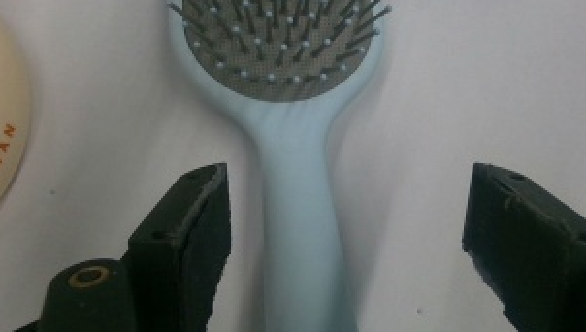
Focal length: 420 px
Question: Report the depth value at the hairbrush seen at (299, 175). Use mm. Format: JSON
Answer: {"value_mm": 117}

Question: Is the surface at (429, 150) less than 300 mm from the camera? Format: JSON
Answer: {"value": true}

Question: What's the spatial distance between the surface at (398, 41) and the hairbrush seen at (299, 175) (mm)? Format: JSON
Answer: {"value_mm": 76}

Question: closest to cam between the surface at (74, 230) and the surface at (222, 263)? Format: JSON
Answer: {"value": "surface at (222, 263)"}

Question: If I'm looking through this camera, how far away is the surface at (284, 47) (mm)? Format: JSON
Answer: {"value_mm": 113}

Question: what depth is the surface at (2, 208) at
Use mm. Format: JSON
Answer: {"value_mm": 139}

